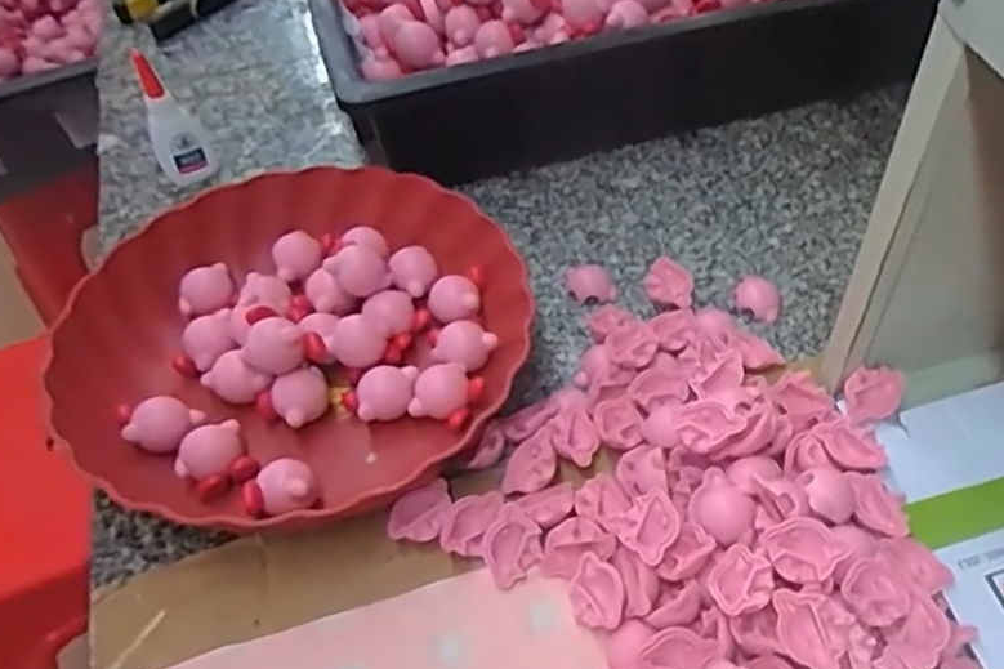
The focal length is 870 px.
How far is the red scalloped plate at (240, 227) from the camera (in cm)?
47.5
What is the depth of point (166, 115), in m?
0.550
